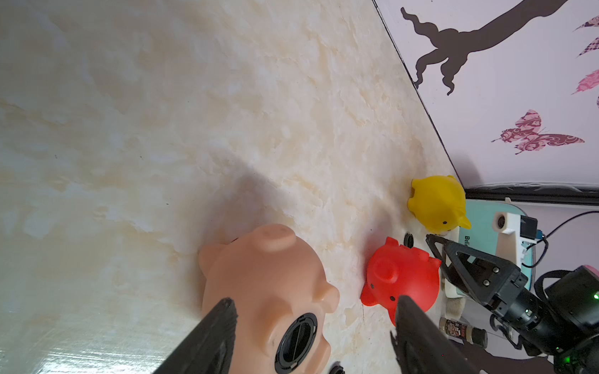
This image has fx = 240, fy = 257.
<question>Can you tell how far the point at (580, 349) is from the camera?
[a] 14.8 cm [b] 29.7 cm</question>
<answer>b</answer>
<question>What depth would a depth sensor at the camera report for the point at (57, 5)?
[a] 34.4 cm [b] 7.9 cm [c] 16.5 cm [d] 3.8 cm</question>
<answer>c</answer>
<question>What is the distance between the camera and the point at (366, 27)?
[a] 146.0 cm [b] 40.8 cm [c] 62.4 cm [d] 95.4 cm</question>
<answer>b</answer>
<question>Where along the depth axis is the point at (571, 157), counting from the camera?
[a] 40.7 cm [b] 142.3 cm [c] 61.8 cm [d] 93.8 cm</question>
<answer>c</answer>
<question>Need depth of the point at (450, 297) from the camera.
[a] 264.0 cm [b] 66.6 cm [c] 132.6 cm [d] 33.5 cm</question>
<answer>b</answer>
